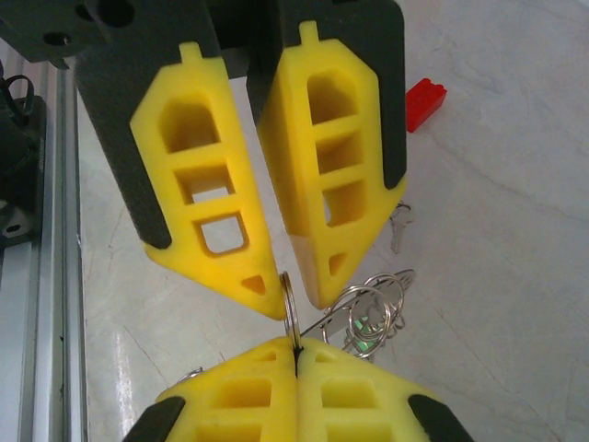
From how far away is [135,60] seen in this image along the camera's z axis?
64mm

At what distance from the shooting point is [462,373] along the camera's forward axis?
246mm

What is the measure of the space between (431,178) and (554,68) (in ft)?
0.855

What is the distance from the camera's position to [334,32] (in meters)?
0.071

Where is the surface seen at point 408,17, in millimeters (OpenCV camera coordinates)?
(170, -295, 516)

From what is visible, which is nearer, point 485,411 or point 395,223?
point 485,411

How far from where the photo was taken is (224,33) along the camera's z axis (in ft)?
0.310

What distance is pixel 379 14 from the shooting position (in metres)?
0.072

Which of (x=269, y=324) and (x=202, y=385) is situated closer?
(x=202, y=385)

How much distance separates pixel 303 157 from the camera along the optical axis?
0.077 m

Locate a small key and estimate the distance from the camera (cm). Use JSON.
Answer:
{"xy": [397, 228], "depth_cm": 31.2}

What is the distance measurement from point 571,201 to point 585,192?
0.066ft

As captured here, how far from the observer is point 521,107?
1.317 ft

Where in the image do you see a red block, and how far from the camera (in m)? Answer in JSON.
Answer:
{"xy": [426, 100], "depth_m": 0.378}

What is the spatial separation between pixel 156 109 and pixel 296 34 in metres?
0.030

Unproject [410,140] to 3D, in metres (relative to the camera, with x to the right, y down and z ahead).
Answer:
(0.125, -0.085, 0.374)

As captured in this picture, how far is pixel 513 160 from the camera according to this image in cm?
35.6

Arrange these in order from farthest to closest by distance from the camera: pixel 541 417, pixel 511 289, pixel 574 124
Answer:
pixel 574 124, pixel 511 289, pixel 541 417

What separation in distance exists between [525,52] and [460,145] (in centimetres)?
21.3
